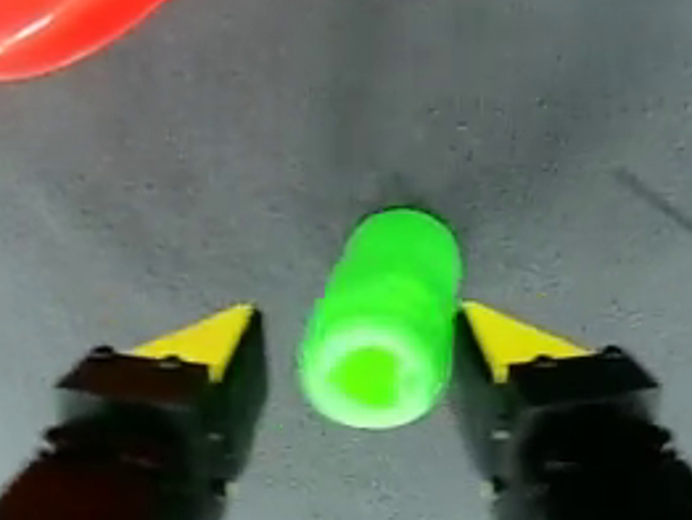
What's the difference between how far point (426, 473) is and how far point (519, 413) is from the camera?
3.3 in.
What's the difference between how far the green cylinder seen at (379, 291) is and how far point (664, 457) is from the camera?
0.9 in.
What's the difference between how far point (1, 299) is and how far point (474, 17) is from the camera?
1.7 in.
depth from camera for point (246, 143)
5.2 in.
